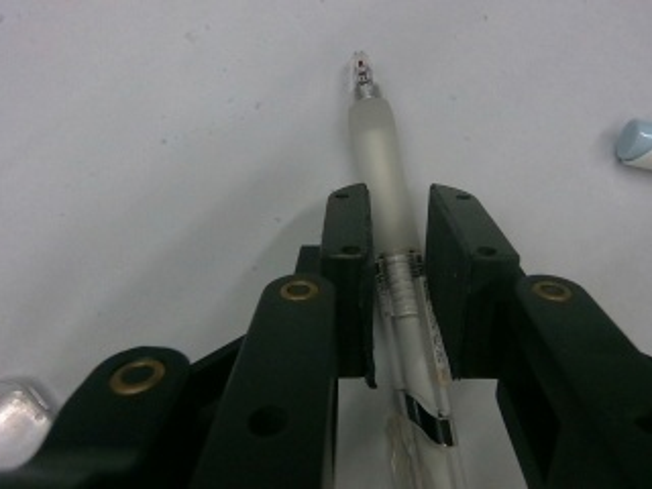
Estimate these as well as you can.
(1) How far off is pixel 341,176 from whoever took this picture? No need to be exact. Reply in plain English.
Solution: Depth: 12 cm.
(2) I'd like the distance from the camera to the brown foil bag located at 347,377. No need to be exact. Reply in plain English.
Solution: I don't see a brown foil bag.
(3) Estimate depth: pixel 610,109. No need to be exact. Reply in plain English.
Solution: It's roughly 11 cm from the lens.
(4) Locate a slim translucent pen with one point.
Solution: 386,170
